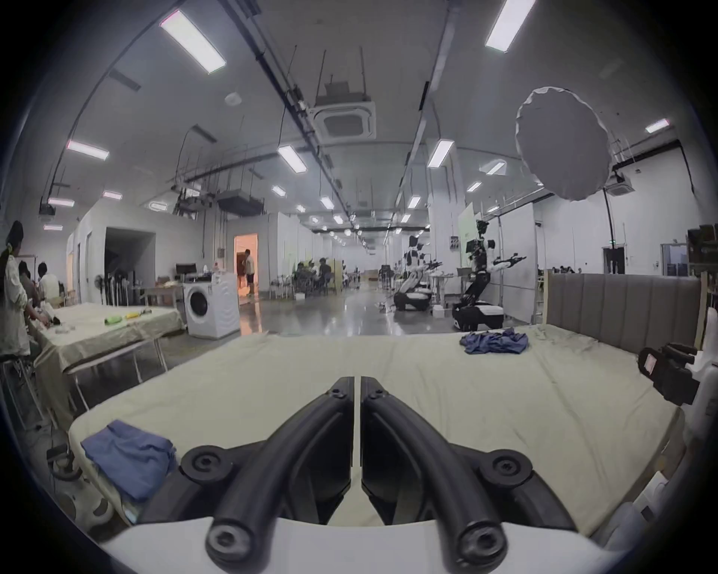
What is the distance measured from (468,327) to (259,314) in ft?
12.97

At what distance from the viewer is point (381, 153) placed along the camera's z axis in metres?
6.61

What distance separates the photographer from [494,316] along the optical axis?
8.020 feet

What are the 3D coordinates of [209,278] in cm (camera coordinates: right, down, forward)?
(-189.5, -11.7, 226.0)

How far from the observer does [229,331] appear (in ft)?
8.38

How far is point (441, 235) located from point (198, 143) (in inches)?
337.40

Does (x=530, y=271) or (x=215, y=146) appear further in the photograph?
(x=215, y=146)

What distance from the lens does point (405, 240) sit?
27.324ft

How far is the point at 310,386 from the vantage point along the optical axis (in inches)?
23.72

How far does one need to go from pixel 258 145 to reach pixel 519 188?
10.44 meters

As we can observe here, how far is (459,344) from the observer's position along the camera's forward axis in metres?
0.93

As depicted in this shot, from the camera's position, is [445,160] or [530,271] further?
[445,160]

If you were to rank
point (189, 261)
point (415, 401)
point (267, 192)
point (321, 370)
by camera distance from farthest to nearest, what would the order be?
point (267, 192), point (189, 261), point (321, 370), point (415, 401)

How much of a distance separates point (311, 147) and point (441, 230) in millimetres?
4458

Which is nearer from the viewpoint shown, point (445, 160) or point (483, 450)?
point (483, 450)

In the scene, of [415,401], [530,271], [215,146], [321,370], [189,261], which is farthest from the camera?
[189,261]

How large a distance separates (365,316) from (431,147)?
19.583ft

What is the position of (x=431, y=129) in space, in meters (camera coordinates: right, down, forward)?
(2.248, -4.930, 5.125)

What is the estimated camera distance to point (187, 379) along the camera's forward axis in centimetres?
53.6

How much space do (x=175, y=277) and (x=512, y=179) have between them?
1322.5 cm

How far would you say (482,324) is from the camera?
2.48m

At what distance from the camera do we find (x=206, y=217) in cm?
642.0

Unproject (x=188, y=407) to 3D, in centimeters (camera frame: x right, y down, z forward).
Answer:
(-45.7, 32.1, 38.6)
